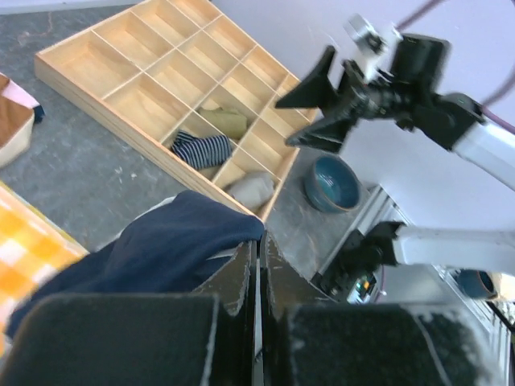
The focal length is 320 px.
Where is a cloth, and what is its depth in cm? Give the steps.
Location: (203, 153)
Endpoints: (171, 148), (230, 154)
Size in pixels = sqrt((230 - 171)^2 + (154 - 148)^2) = 59 px
True size ≈ 10.4 cm
Distance = focal length * true size / size in pixels = 320 * 10.4 / 59 = 56.4 cm
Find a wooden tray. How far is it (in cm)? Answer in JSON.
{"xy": [165, 59], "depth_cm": 62.1}
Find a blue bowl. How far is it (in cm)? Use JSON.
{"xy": [331, 184], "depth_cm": 74.2}
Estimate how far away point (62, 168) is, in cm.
46.5
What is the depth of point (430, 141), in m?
0.761
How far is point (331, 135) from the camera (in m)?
0.442
